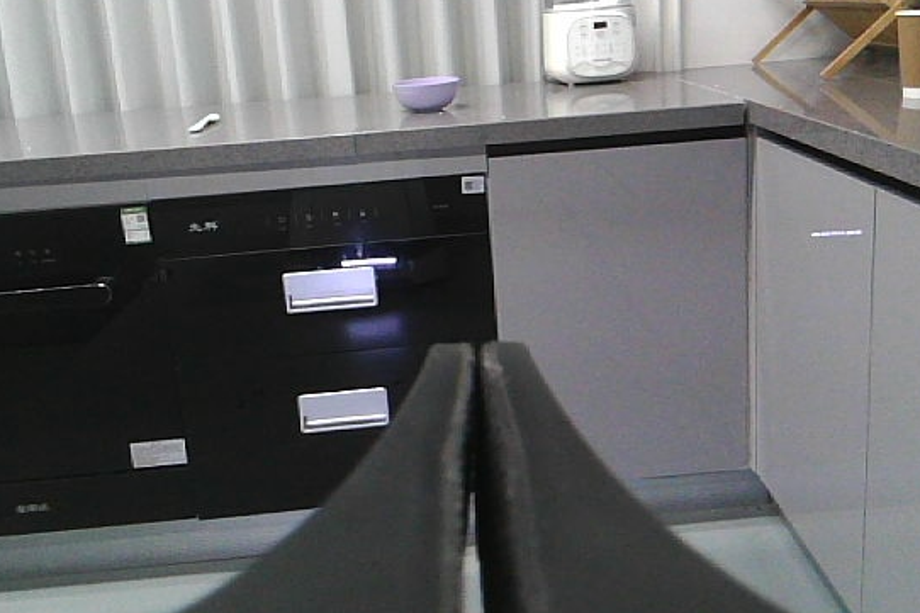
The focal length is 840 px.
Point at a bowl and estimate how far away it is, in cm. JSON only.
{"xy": [425, 94], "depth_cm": 159.9}
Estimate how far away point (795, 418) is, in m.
1.40
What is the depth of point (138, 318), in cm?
150.6
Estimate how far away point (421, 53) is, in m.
2.09
